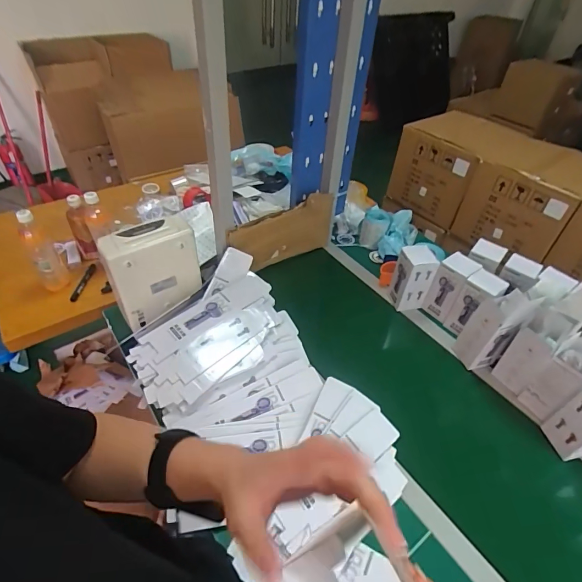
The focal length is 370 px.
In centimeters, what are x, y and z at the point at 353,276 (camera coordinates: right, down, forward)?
(18.4, -4.4, 110.8)

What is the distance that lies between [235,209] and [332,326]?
1.521 feet

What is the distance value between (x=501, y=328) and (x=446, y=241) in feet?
3.292

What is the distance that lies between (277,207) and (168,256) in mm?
394

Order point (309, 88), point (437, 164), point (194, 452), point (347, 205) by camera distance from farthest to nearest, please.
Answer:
1. point (437, 164)
2. point (347, 205)
3. point (309, 88)
4. point (194, 452)

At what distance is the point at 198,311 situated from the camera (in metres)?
0.820

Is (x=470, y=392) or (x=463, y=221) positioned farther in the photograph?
(x=463, y=221)

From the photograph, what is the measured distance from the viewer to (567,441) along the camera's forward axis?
71.9 cm

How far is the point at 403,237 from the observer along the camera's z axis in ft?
3.846

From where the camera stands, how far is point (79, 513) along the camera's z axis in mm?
420

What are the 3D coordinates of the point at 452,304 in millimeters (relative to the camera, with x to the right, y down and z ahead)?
(400, 33, 929)

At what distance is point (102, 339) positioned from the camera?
167.0 centimetres

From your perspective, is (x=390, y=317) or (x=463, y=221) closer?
(x=390, y=317)

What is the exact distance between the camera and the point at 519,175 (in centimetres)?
135.0

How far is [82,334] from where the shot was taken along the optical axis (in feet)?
5.568

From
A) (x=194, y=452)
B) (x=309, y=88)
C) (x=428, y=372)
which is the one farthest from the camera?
(x=428, y=372)

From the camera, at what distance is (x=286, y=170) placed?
1.293 meters

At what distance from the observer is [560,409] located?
2.410 ft

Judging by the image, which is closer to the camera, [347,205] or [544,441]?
[544,441]

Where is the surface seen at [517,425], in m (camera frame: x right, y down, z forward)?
(0.512, 0.303, 0.848)

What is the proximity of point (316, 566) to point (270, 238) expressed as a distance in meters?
0.837

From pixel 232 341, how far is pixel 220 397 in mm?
118

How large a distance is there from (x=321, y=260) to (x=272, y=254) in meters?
0.163
